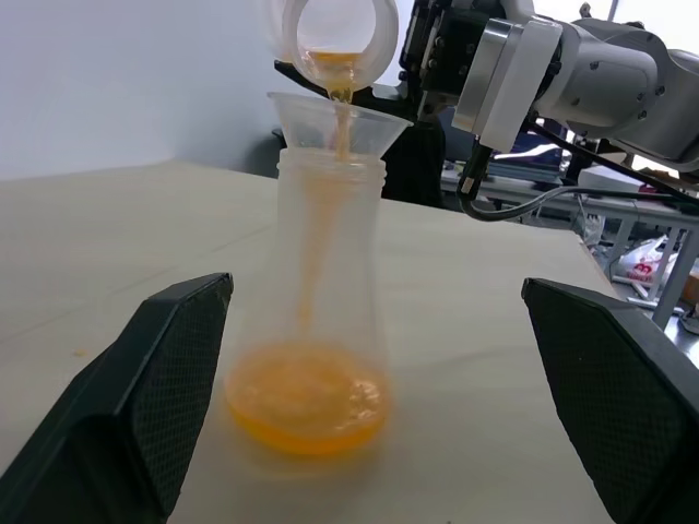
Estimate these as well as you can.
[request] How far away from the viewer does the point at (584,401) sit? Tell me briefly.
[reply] About 7.6 centimeters from the camera.
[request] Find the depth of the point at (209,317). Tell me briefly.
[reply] 8.6 centimeters or so.
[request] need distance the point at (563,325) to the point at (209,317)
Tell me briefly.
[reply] Close to 7.0 centimeters.
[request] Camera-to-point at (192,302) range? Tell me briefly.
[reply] Its depth is about 7.7 centimeters.
